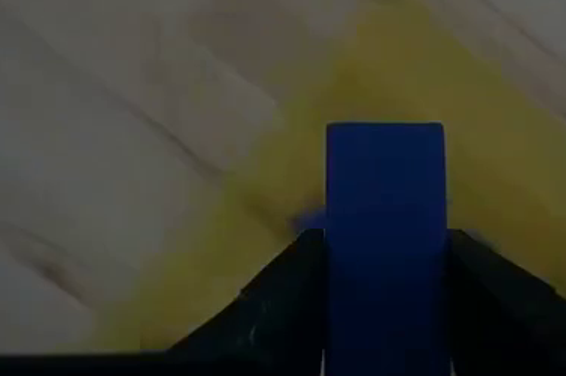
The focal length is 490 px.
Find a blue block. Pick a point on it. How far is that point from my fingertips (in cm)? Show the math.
Where the fingertips would meet: pixel (384, 247), depth ≈ 10.9 cm
Blue block: pixel (386, 238), depth ≈ 9.5 cm
Ahead = object depth - fingertip depth = 9.5 - 10.9 = -1.4 cm
Right of the fingertips ≈ -0.1 cm
Down from the fingertips ≈ -0.4 cm
Distance = sqrt(ahead^2 + right^2 + down^2) = sqrt((-1.4)^2 + (-0.1)^2 + (-0.4)^2) = 1.5 cm
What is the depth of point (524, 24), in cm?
27.8
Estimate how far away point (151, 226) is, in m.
0.245
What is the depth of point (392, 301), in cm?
9.2
